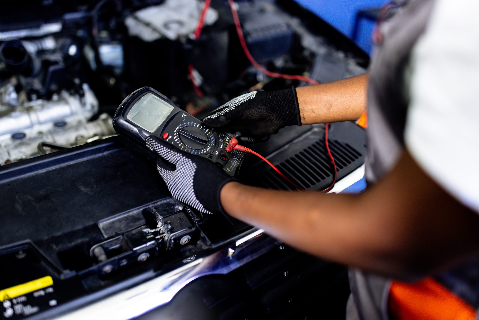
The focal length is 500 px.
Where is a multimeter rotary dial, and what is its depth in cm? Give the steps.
Position in the image: (194, 138)
Opposite edges: (174, 130), (213, 146)
Size in pixels = sqrt((213 - 174)**2 + (146 - 130)**2) = 42 px
Physical size ~ 5.5 cm
Depth = focal length * physical size / size in pixels = 500 * 5.5 / 42 = 65.5 cm
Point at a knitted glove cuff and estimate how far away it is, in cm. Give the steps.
Position in the image: (284, 106)
Opposite edges: (276, 91), (297, 125)
Size in pixels = sqrt((297 - 276)**2 + (125 - 91)**2) = 40 px
Physical size ~ 5.5 cm
Depth = focal length * physical size / size in pixels = 500 * 5.5 / 40 = 68.8 cm
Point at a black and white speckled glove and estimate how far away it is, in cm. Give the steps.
Position in the image: (257, 113)
Opposite edges: (203, 121), (299, 107)
Size in pixels = sqrt((299 - 203)**2 + (121 - 107)**2) = 97 px
Physical size ~ 13.4 cm
Depth = focal length * physical size / size in pixels = 500 * 13.4 / 97 = 69.1 cm
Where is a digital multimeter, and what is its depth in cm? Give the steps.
Position in the image: (171, 129)
Opposite edges: (118, 107), (242, 159)
Size in pixels = sqrt((242 - 118)**2 + (159 - 107)**2) = 134 px
Physical size ~ 17.5 cm
Depth = focal length * physical size / size in pixels = 500 * 17.5 / 134 = 65.3 cm
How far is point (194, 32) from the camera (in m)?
0.887
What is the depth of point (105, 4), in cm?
89.2
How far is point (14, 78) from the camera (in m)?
0.812
